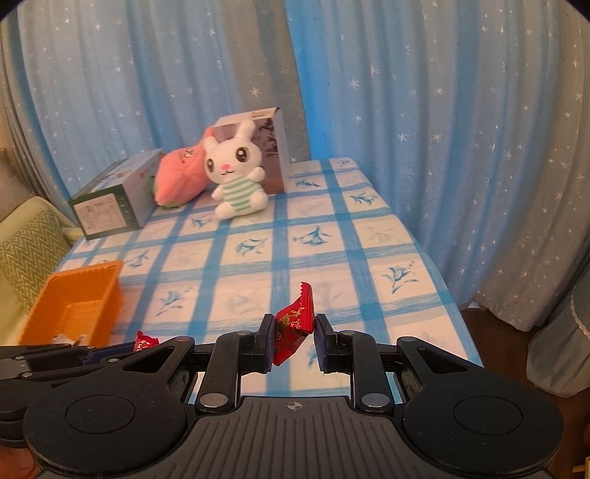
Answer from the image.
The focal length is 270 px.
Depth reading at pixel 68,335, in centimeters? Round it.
~37 cm
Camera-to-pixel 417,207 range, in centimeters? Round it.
~79 cm
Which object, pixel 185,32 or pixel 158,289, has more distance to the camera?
pixel 185,32
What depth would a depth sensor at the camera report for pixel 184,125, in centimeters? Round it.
~78 cm
